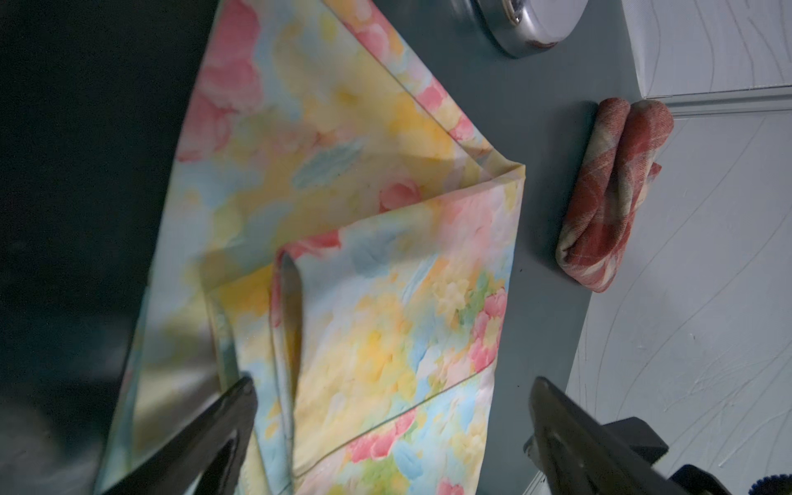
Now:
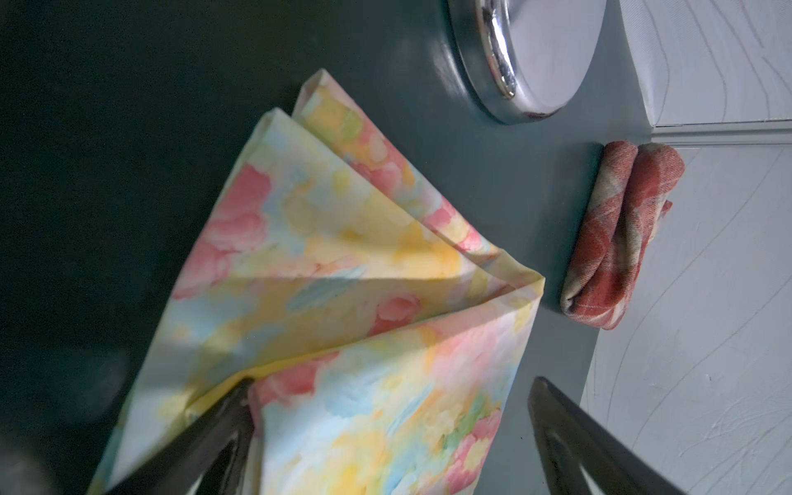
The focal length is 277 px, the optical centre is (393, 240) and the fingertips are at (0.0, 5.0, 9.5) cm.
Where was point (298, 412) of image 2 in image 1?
[330, 263]
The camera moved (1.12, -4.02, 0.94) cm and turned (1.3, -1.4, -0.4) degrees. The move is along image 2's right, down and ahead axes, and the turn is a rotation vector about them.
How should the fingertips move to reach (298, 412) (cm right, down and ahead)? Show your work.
Match in image 1: (330, 263)
Lens distortion: small
Without the rotation = (330, 263) rotated by (-1.3, 1.4, 0.4) degrees = (337, 269)
Disparity in y = 269 − 412 = -143 px
Pixels from centre = 269 − 240 = 29 px
Depth = (focal length × move down − pixels from centre × move ahead) / disparity = (277 × (-4.02) − 29 × 0.94) / (-143) = (-1113.54 − 27.26) / (-143) = -1140.8 / (-143) = 8.0 cm
Right of the camera ≈ -2.7 cm
Down from the camera ≈ 4.6 cm
From the fingertips = (right, down, depth) − fingertips = (-2.7, 4.6, 8.0) − (0.0, 5.0, 9.5) = (-2.7, -0.4, -1.5) cm
Between the fingers? maybe
